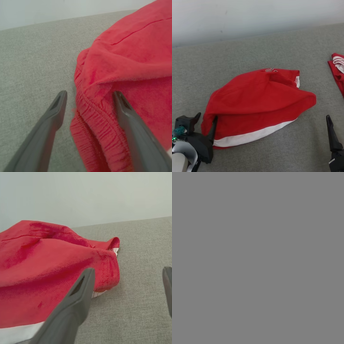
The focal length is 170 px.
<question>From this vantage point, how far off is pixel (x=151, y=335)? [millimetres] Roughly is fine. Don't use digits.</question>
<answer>One hundred sixty-four millimetres</answer>
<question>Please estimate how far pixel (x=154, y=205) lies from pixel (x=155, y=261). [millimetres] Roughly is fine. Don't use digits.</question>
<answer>Four hundred six millimetres</answer>
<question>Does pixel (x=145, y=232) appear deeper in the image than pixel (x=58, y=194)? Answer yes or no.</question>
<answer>No</answer>
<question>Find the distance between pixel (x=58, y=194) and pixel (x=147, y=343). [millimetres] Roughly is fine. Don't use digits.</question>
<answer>Five hundred eighty-five millimetres</answer>
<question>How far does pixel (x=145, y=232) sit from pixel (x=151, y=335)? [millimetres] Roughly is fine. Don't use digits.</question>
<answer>Two hundred forty-one millimetres</answer>
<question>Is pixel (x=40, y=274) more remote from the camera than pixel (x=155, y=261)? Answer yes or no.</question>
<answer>No</answer>
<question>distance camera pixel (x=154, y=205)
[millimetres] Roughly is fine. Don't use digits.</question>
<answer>Five hundred eighty-nine millimetres</answer>
